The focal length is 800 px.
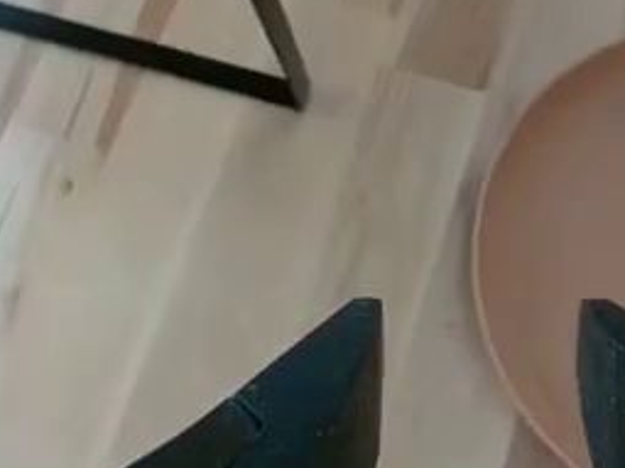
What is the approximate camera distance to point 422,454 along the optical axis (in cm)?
28.2

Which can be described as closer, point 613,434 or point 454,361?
point 613,434

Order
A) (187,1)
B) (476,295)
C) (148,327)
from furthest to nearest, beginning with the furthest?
(187,1) → (148,327) → (476,295)

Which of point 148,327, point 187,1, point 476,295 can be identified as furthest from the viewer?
point 187,1

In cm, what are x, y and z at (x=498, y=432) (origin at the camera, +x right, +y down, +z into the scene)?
(6.7, 7.1, 28.1)

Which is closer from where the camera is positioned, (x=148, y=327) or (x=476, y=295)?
(x=476, y=295)

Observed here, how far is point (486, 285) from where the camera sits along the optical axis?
0.935 ft

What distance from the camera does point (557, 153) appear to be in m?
0.301

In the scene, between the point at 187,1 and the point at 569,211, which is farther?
the point at 187,1

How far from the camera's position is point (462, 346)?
28.9cm

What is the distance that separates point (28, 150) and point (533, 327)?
20.7 centimetres

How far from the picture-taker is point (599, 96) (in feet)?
0.996

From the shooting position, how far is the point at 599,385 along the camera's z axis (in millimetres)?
91

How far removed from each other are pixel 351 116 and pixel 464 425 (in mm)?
126

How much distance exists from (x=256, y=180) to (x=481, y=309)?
101 mm

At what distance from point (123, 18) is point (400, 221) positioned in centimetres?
14.3

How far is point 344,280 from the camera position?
300 mm

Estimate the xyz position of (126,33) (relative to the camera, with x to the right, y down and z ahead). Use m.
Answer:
(-0.075, -0.083, 0.334)

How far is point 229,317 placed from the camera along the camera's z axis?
0.302 metres

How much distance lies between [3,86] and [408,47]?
16.4 centimetres

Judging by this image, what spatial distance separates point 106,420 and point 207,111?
0.122 m

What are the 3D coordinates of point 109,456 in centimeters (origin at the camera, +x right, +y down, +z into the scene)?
(-7.0, 7.8, 29.5)

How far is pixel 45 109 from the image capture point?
1.083 ft
